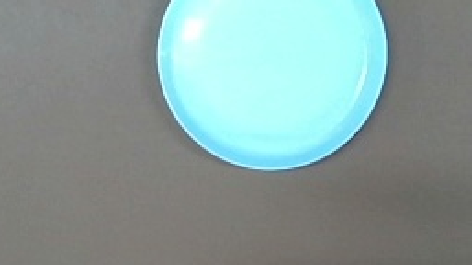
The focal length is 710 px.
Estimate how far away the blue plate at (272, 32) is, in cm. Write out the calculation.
Physical size ≈ 18.6 cm
Edges: (158, 55), (386, 55)
Apparent size = 386 - 158 = 228 px
Distance from the camera = focal length · physical size / apparent size = 710 · 18.6 / 228 = 57.9 cm
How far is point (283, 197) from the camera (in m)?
0.61
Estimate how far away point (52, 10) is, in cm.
59.4
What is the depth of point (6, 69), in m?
0.60
